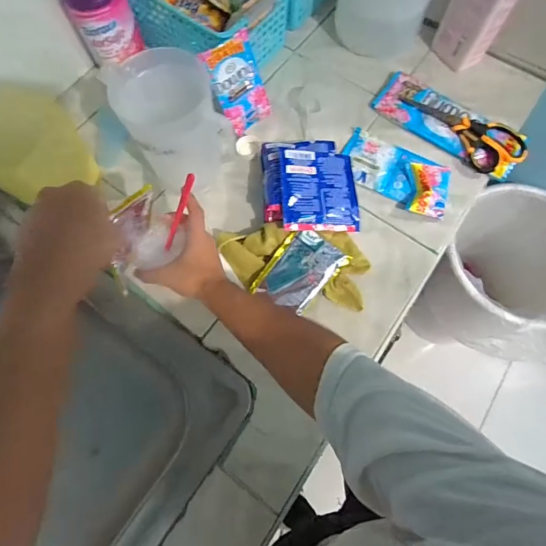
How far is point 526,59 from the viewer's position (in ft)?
2.15

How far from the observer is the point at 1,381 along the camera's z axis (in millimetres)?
251

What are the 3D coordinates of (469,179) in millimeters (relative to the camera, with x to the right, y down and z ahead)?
(309, -148, 609)

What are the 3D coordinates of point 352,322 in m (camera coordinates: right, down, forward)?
(0.107, 0.064, 0.539)

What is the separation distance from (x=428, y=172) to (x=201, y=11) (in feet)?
1.56

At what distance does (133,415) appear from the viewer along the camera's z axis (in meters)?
0.63

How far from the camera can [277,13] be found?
60.6 centimetres

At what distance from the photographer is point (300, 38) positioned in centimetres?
69.1

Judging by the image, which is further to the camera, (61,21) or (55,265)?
(61,21)

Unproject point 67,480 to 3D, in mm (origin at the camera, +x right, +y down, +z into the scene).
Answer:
(-281, 281, 566)

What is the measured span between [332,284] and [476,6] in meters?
0.47

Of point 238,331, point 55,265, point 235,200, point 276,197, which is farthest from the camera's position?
point 235,200

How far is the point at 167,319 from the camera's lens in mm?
542

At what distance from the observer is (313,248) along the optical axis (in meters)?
0.54

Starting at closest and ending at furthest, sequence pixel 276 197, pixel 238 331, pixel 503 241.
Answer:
pixel 238 331 → pixel 276 197 → pixel 503 241

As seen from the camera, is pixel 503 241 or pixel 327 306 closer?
pixel 327 306

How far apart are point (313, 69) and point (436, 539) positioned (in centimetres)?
68.4

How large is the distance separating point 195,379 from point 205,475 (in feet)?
0.36

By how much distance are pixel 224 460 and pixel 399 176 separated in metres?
0.47

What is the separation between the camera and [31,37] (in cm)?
56.0

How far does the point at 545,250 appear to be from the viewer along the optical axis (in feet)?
2.88

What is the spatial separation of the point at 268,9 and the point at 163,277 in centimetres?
44.8

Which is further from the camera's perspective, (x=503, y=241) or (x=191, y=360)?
(x=503, y=241)
